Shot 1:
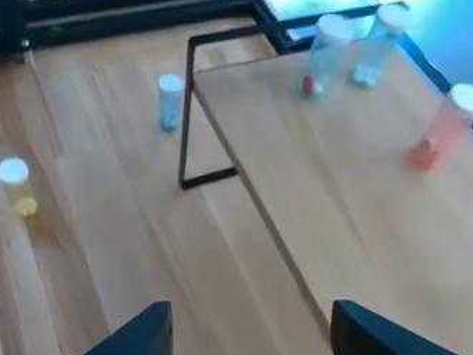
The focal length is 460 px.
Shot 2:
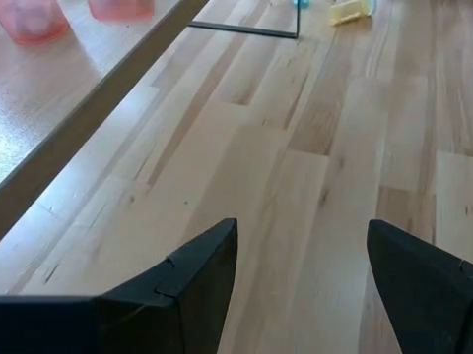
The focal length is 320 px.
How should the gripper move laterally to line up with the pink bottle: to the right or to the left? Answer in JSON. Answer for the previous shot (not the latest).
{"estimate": "right"}
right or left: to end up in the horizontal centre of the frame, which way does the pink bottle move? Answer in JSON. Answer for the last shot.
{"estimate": "right"}
